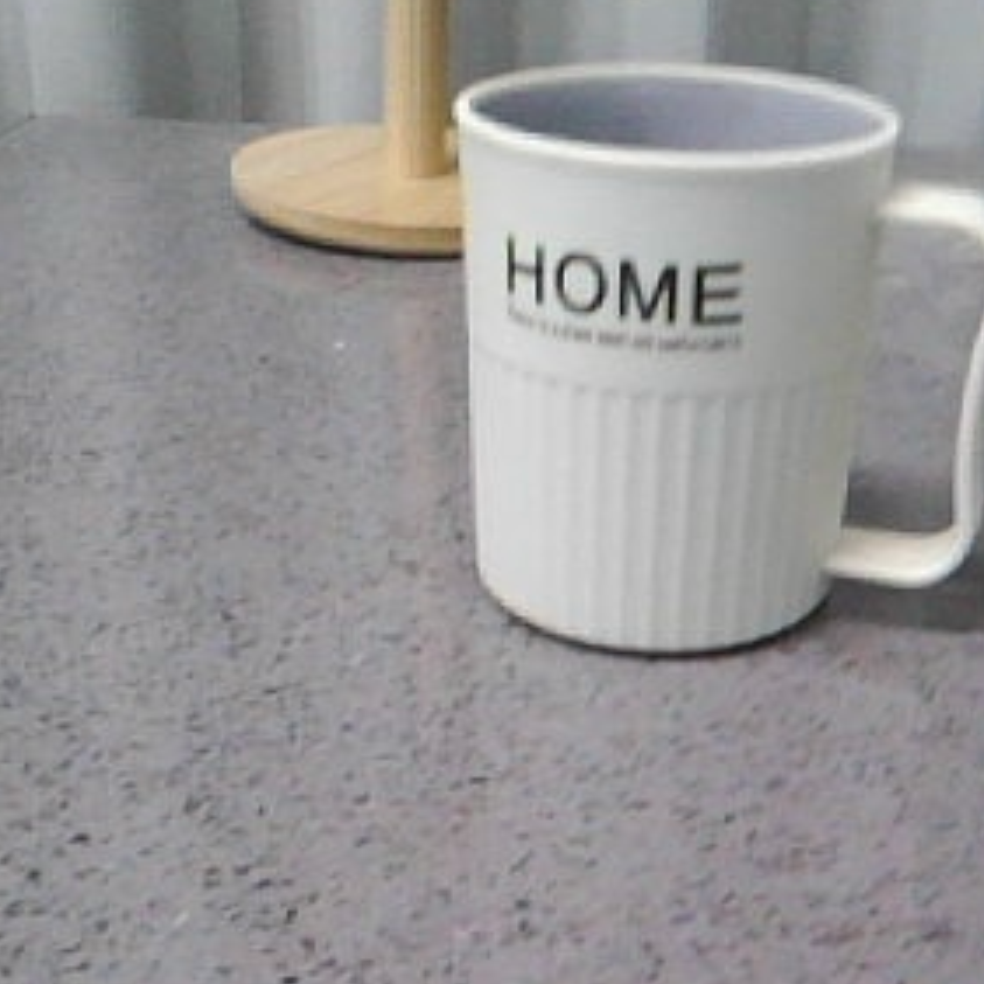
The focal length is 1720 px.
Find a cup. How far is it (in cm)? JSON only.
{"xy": [667, 232], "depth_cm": 29.9}
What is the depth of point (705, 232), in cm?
29.9
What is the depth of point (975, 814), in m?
0.300
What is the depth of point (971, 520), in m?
0.346
